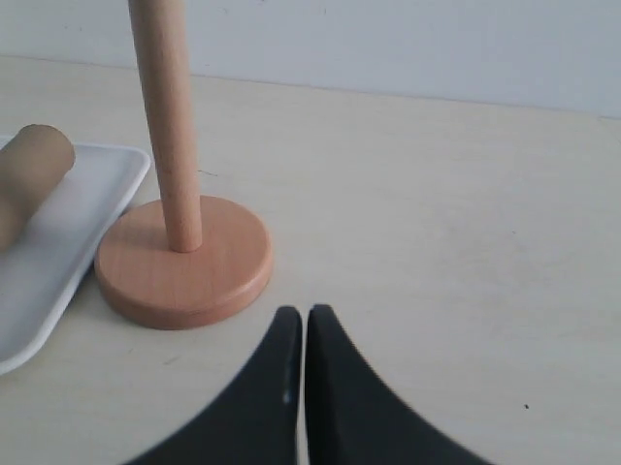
Does the point at (102, 342) lie farther from the camera than the point at (389, 273)? Answer: no
Give a pixel on the tray, and its distance along the optical axis in inches. Answer: (93, 194), 17 inches
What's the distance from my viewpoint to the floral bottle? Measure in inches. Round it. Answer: not in the image
What distance is the point at (399, 265) from the camera at? Measure in inches. Round it. Answer: 15 inches
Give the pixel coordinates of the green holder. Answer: no green holder in this image
